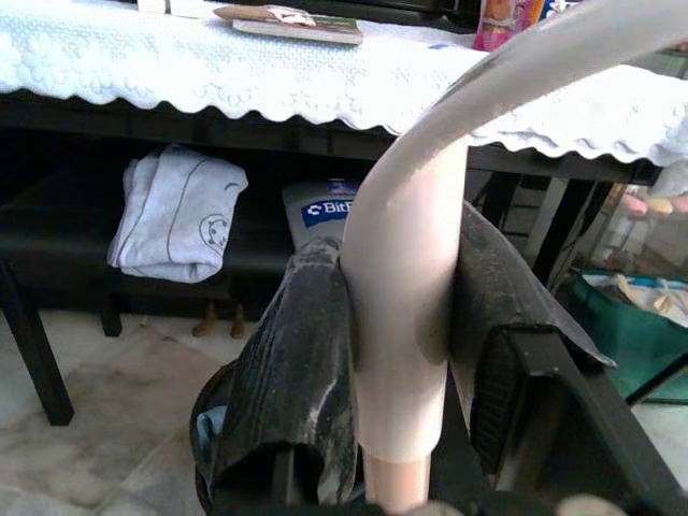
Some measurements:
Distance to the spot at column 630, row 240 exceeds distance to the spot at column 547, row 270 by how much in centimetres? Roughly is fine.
Around 37 cm
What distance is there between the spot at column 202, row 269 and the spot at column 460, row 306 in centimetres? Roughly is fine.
Around 58 cm
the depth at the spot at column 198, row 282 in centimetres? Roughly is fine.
Around 62 cm
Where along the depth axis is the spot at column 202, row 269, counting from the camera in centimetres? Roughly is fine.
Around 61 cm
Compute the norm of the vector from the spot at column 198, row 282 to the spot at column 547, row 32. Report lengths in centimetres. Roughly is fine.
Around 61 cm
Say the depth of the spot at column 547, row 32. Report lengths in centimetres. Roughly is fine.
Around 6 cm
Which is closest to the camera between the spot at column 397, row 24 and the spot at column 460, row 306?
The spot at column 460, row 306
